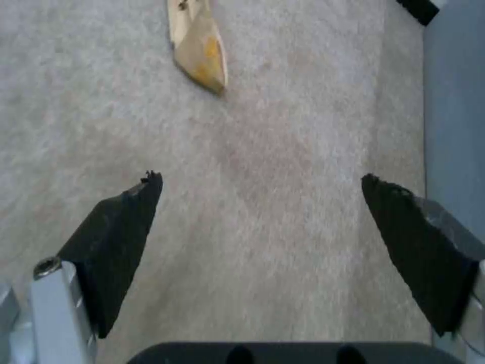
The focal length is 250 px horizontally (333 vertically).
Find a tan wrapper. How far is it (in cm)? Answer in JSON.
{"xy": [197, 45], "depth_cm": 30.1}
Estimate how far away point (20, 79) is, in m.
0.227
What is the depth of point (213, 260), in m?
0.230
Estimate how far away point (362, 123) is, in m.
0.428
